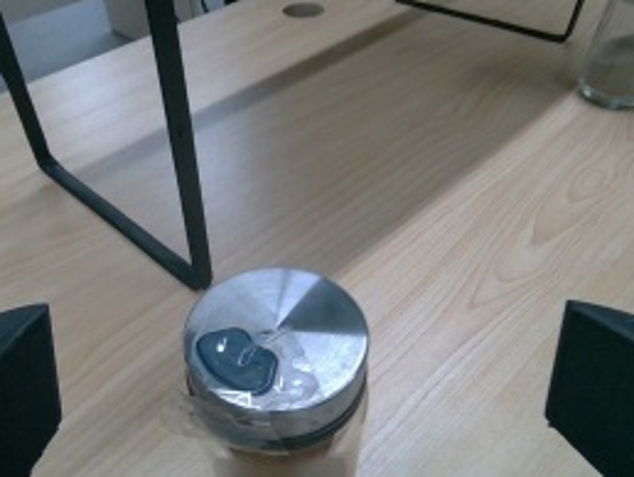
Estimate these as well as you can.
To grasp the lid near <296, 389>, what opening width is needed in meters? -> roughly 0.057 metres
